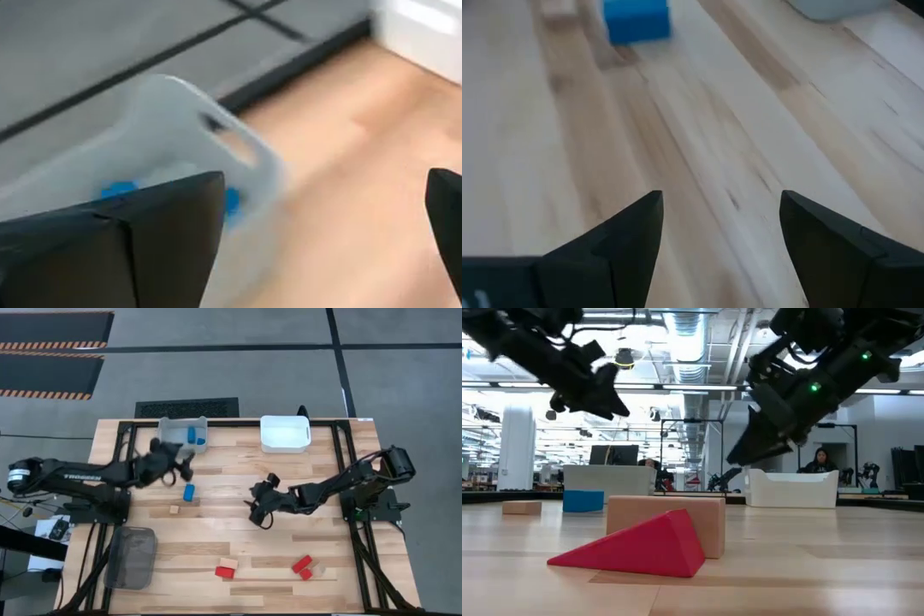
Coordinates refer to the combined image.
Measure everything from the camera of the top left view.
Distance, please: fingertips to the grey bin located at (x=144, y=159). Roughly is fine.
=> Around 0.24 m.
